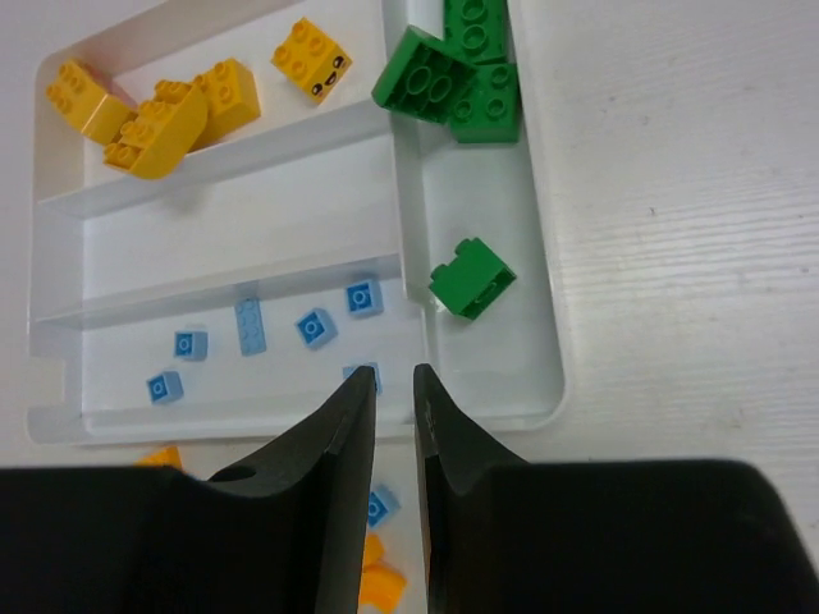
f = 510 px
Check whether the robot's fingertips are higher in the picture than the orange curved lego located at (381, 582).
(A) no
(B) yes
(B) yes
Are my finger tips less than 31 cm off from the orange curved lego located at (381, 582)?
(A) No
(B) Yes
(B) Yes
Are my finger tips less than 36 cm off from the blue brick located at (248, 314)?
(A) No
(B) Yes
(B) Yes
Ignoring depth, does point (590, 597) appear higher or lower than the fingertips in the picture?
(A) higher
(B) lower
(B) lower
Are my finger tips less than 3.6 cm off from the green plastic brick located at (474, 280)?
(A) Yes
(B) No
(B) No
